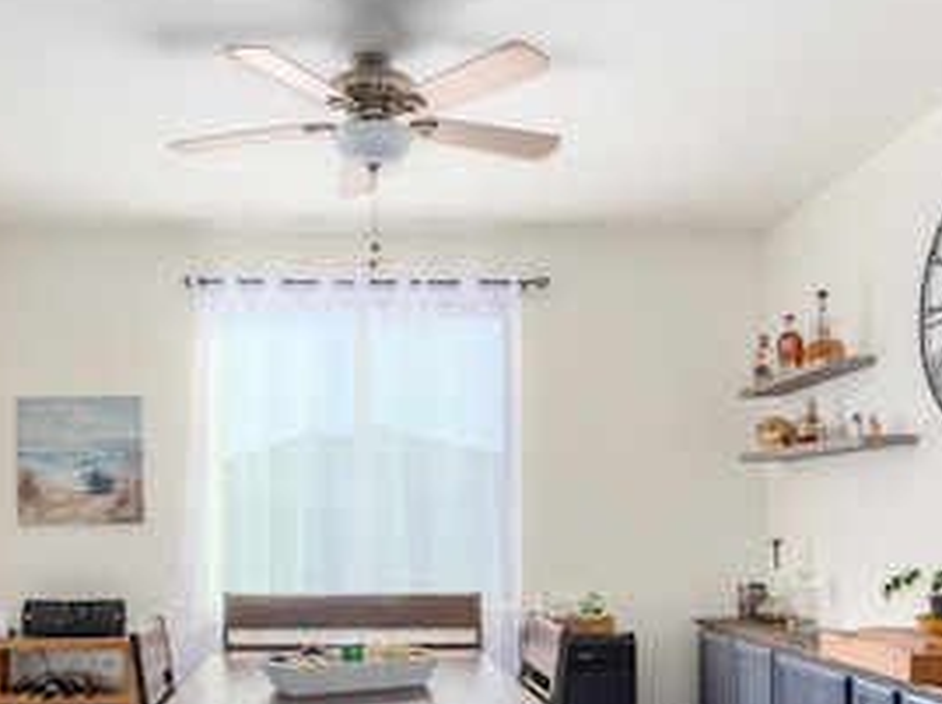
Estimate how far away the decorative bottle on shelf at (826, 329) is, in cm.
427.9
